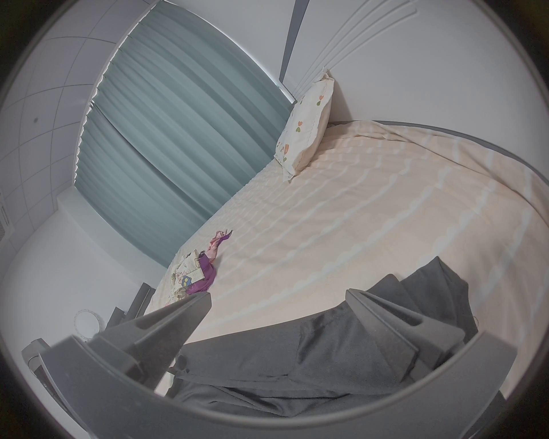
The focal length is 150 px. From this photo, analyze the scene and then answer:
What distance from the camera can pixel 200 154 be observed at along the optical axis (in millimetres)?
1414

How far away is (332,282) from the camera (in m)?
0.202

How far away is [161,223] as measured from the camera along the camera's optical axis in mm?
1796

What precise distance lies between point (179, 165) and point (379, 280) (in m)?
1.906

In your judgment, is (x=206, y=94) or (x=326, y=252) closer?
(x=326, y=252)

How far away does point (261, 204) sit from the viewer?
630 millimetres

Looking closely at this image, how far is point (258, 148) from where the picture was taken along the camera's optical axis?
4.736ft

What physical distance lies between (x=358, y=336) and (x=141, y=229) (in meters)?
2.767

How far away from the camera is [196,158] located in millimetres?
1432

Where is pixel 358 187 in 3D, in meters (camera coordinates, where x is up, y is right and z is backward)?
(0.071, 0.187, -0.295)

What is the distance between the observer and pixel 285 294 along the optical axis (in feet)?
0.811

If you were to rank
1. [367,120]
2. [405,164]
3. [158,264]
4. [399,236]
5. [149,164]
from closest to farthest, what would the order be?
1. [399,236]
2. [405,164]
3. [367,120]
4. [149,164]
5. [158,264]

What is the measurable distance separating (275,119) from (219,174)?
83.9 cm

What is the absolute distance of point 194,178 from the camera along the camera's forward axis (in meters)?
1.553

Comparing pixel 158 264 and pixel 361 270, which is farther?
pixel 158 264

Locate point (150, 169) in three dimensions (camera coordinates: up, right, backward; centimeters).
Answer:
(60.0, -148.1, -141.2)

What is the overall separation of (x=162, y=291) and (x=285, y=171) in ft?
4.010

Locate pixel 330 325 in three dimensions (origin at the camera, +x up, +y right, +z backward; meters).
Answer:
(-0.127, 0.069, -0.148)

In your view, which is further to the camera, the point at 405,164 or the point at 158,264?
the point at 158,264

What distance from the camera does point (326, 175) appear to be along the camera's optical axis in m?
0.418

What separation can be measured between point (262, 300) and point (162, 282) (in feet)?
4.625

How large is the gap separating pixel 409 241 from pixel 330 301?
136 mm

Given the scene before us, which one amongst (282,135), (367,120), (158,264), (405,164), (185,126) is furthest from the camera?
(158,264)
